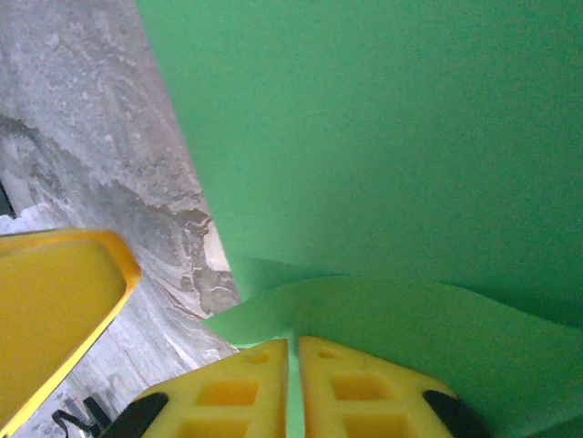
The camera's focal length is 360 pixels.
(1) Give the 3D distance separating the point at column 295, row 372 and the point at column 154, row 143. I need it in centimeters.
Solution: 7.7 cm
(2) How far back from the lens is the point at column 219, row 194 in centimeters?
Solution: 9.4 cm
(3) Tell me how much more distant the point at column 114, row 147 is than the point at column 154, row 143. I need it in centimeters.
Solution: 2.0 cm
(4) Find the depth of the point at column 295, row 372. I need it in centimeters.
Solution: 8.9 cm
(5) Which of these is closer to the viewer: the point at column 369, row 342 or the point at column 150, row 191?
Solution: the point at column 369, row 342
